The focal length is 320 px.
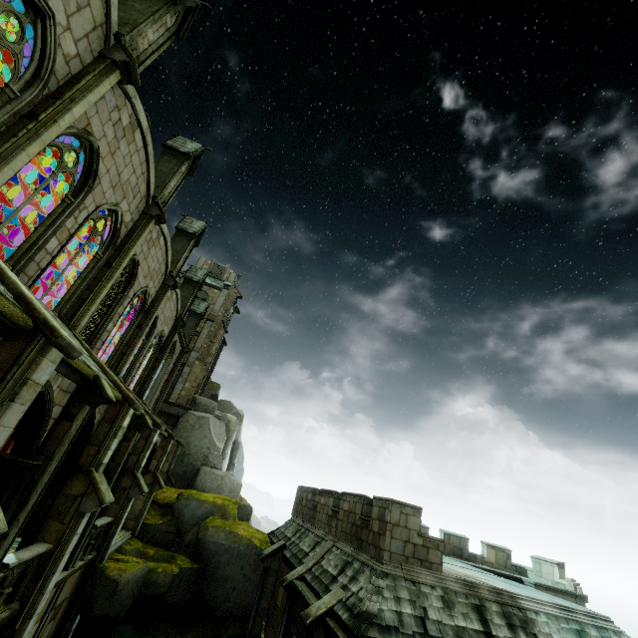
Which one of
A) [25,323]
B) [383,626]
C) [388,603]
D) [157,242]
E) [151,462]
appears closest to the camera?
[25,323]

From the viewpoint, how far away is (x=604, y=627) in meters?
11.3

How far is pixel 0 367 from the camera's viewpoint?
5031 mm

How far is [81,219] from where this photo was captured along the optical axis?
33.7ft

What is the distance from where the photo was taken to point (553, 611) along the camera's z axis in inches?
438

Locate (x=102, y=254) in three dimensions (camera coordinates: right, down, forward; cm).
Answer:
(-829, -246, 1220)

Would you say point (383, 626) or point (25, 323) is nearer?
point (25, 323)

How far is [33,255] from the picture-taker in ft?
29.0

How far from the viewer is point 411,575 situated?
1034 centimetres

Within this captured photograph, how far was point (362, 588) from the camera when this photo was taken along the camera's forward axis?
998 centimetres

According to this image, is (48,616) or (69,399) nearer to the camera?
(69,399)

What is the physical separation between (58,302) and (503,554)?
33.9 metres

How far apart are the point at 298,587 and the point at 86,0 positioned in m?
19.1

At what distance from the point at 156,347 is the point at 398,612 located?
803 inches

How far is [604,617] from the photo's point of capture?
1169 centimetres

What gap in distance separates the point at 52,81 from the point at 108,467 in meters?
12.2

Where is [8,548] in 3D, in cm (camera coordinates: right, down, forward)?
(-659, 488, 677)

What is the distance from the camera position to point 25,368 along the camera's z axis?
5.21m

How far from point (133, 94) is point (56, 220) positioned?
15.9 ft

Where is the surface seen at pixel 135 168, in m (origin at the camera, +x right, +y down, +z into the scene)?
(-7.01, -5.72, 12.16)

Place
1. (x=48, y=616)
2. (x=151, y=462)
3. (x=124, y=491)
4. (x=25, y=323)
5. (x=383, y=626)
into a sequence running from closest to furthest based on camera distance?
1. (x=25, y=323)
2. (x=383, y=626)
3. (x=48, y=616)
4. (x=124, y=491)
5. (x=151, y=462)

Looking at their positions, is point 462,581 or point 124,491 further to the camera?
point 124,491

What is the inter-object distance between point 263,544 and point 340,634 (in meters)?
12.6
